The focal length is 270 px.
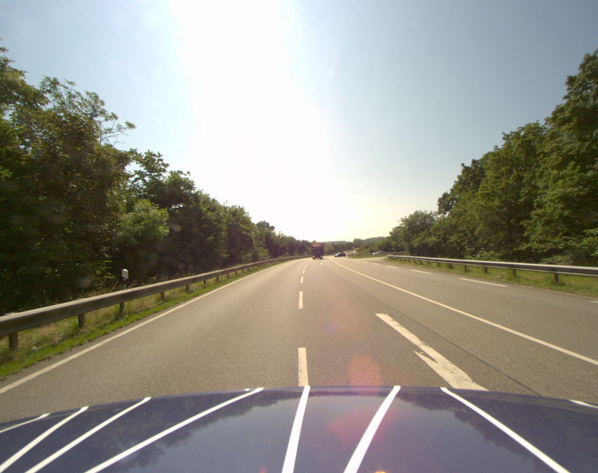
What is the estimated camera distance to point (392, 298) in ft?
28.1

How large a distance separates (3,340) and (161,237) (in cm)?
1261

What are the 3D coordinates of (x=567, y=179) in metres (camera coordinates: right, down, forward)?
(17.37, -3.69, 16.94)

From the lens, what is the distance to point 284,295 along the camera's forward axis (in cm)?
1009

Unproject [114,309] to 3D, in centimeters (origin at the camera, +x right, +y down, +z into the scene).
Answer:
(-433, 172, 629)

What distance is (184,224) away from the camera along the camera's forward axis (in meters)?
19.6

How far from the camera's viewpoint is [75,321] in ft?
17.0

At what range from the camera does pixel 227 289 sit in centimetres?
1218

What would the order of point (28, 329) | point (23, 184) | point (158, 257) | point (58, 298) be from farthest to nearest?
1. point (158, 257)
2. point (58, 298)
3. point (23, 184)
4. point (28, 329)

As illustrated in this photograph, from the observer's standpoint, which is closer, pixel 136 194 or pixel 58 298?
pixel 58 298

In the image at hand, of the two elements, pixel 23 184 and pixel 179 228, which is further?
pixel 179 228

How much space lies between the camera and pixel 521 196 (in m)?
26.0

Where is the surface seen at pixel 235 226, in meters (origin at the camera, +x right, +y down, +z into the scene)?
(-8.34, -1.19, 35.31)

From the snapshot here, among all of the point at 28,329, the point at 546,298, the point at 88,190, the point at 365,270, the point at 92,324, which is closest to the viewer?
the point at 28,329

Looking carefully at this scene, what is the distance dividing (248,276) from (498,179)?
28.3 metres

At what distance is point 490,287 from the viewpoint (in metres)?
9.94

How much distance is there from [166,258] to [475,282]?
1672cm

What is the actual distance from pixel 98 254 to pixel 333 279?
13783mm

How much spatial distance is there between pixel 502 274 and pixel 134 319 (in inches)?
672

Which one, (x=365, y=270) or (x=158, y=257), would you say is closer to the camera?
(x=158, y=257)

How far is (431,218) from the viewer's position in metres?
50.9

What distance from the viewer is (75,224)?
10566mm

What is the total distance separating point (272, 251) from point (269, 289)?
4861 centimetres
